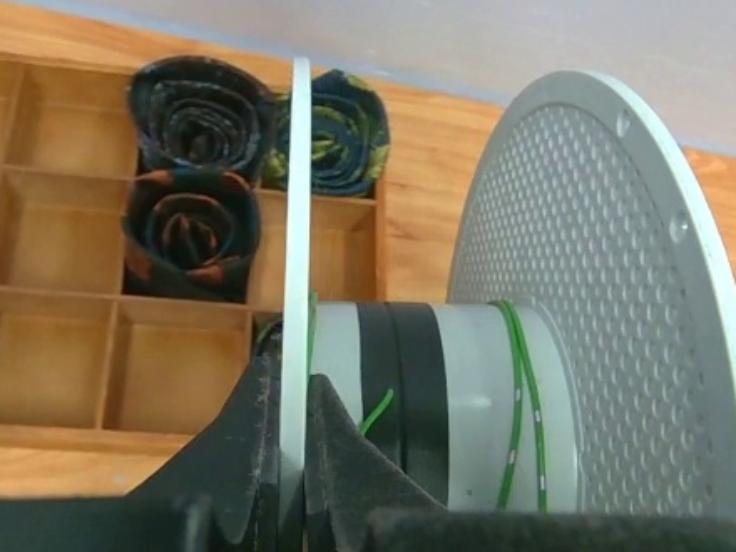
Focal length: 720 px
camera distance point column 283, row 49 minus point column 107, row 265 (centimeters): 10.5
true distance point column 283, row 49 to point column 107, row 265 (centimeters): 23.3
point column 231, row 460 camera depth (centimeters): 9.2
point column 400, row 499 distance from viewpoint (centimeters): 8.3
